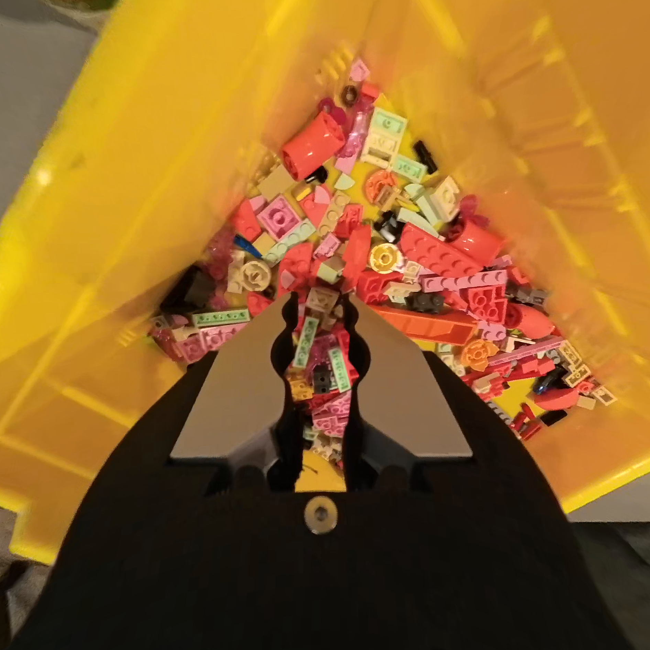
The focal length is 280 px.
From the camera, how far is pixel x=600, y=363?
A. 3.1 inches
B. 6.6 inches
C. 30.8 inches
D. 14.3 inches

B

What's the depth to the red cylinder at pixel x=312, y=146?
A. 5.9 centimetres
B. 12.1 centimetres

B

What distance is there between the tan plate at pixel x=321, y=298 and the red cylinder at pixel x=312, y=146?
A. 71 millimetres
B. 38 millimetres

A

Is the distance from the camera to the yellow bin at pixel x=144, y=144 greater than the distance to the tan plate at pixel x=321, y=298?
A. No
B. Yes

A

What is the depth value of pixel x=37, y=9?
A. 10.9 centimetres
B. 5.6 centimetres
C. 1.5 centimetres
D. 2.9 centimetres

A

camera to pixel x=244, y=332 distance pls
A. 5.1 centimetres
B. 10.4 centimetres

B

